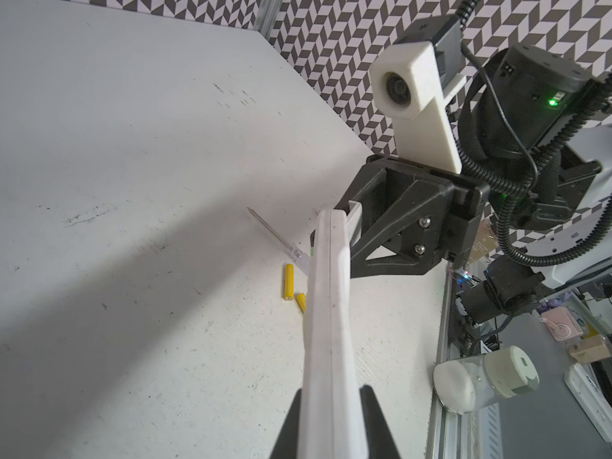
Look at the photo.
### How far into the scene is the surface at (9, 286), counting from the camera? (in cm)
approx. 21.6 cm

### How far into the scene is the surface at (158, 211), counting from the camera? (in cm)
approx. 29.3 cm

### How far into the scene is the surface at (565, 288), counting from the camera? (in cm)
approx. 37.0 cm

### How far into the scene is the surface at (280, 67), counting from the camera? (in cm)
approx. 60.2 cm

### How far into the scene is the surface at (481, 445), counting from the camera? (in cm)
approx. 28.1 cm

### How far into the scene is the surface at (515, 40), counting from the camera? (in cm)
approx. 52.4 cm

